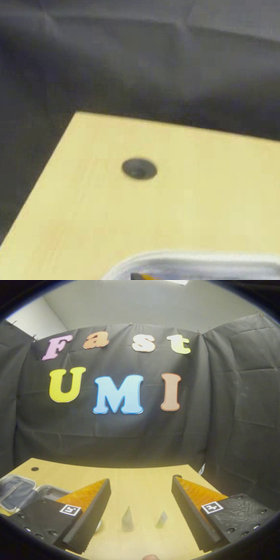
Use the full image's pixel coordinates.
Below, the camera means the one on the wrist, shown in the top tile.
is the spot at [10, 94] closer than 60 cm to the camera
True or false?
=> false
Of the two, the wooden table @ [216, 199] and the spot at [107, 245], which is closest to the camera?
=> Should be the spot at [107, 245].
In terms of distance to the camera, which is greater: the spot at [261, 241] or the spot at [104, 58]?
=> The spot at [104, 58] is farther.
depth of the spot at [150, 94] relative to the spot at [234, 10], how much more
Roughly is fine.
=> It's 14 cm deeper.
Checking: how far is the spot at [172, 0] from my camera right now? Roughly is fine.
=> The camera is 66 cm from the spot at [172, 0].
